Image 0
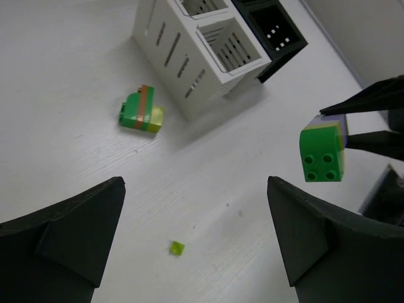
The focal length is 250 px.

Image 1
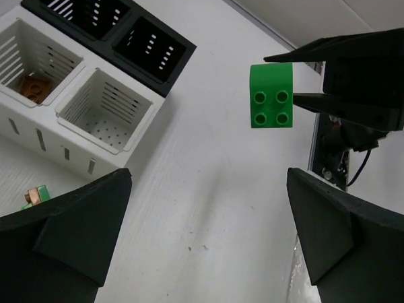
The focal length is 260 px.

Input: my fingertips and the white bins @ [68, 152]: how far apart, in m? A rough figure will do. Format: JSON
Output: {"estimate_m": 0.22}
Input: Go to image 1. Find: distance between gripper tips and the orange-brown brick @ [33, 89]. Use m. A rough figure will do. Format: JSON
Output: {"estimate_m": 0.33}
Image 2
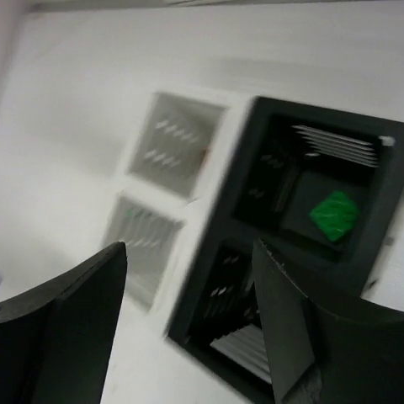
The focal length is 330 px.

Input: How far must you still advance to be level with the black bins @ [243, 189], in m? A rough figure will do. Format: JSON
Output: {"estimate_m": 0.07}
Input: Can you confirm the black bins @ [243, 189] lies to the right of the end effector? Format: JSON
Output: {"estimate": true}
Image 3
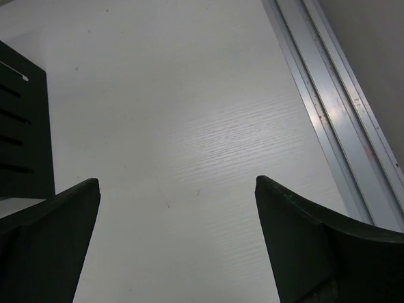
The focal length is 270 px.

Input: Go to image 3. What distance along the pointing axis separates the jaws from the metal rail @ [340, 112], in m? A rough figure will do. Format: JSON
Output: {"estimate_m": 0.14}
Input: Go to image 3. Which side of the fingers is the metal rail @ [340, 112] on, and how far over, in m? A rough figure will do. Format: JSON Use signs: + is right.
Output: {"right_m": 0.18}
